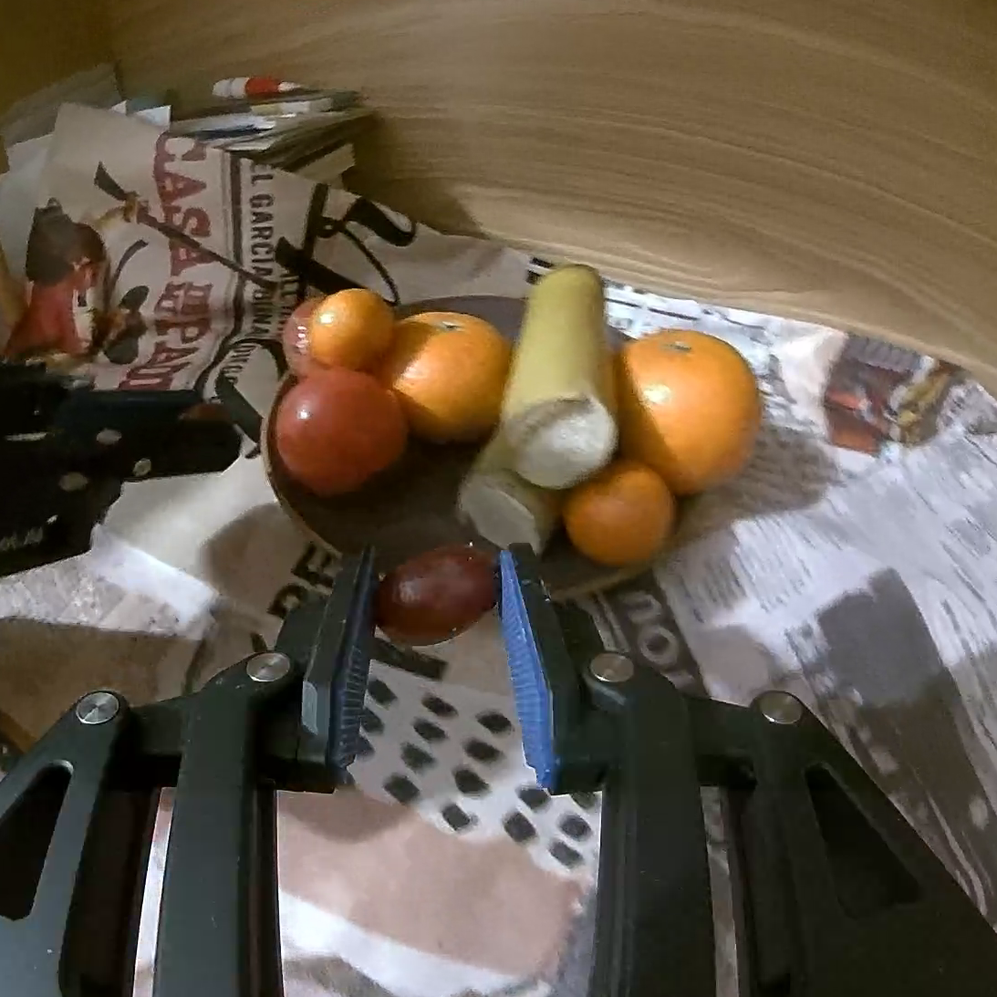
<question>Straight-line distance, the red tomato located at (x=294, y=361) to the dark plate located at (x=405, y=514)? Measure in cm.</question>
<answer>8.7 cm</answer>
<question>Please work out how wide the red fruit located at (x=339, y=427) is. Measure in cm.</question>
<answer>4.8 cm</answer>
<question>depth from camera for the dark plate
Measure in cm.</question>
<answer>21.4 cm</answer>
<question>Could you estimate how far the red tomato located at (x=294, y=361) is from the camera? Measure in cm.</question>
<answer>24.6 cm</answer>
